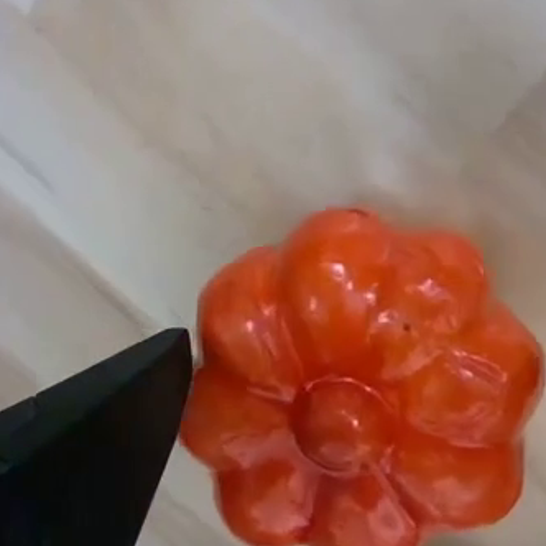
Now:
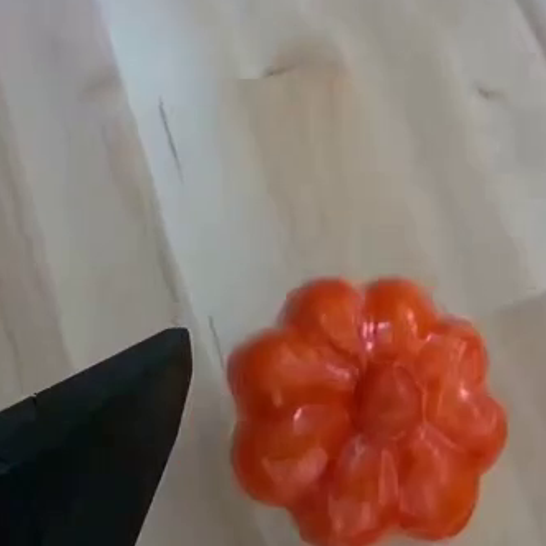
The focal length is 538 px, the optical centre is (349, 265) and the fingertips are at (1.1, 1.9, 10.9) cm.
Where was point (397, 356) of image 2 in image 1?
[326, 370]
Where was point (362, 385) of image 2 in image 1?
[304, 422]
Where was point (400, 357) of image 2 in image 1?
[332, 370]
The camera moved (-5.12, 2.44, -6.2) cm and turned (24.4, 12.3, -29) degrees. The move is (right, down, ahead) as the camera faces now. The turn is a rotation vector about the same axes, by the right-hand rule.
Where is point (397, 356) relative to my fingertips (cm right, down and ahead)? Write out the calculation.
Same point in image 1: (326, 370)
Lens distortion: small
Without the rotation = (326, 370) rotated by (-24.4, -12.3, 29) degrees = (66, 583)
Parallax in x = 66 - 397 = -331 px
Pixels from centre = 66 - 349 = -283 px
Depth = (focal length * move right - pixels from centre * move ahead) / parallax = (538 * (-5.12) - (-283) * (-6.2)) / (-331) = (-2754.56 - 1754.6) / (-331) = -4509.16 / (-331) = 13.6 cm
Right of the camera = (x - centre x) * depth / focal length = (397 - 349) * 13.6 / 538 = 1.2 cm
Down from the camera = (y - centre y) * depth / focal length = (356 - 265) * 13.6 / 538 = 2.3 cm
Offset = (right, down, depth) - fingertips = (1.2, 2.3, 13.6) - (1.1, 1.9, 10.9) = (0.1, 0.4, 2.7) cm
Between the fingers? no
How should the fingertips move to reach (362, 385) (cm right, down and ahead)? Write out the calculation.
Same point in image 1: (304, 422)
Lens distortion: small
Without the rotation = (304, 422) rotated by (-24.4, -12.3, 29) degrees = (-5, 642)
Parallax in x = -5 - 362 = -367 px
Pixels from centre = -5 - 349 = -354 px
Depth = (focal length * move right - pixels from centre * move ahead) / parallax = (538 * (-5.12) - (-354) * (-6.2)) / (-367) = (-2754.56 - 2194.8) / (-367) = -4949.36 / (-367) = 13.5 cm
Right of the camera = (x - centre x) * depth / focal length = (362 - 349) * 13.5 / 538 = 0.3 cm
Down from the camera = (y - centre y) * depth / focal length = (385 - 265) * 13.5 / 538 = 3.0 cm
Offset = (right, down, depth) - fingertips = (0.3, 3.0, 13.5) - (1.1, 1.9, 10.9) = (-0.8, 1.1, 2.6) cm
Between the fingers? no
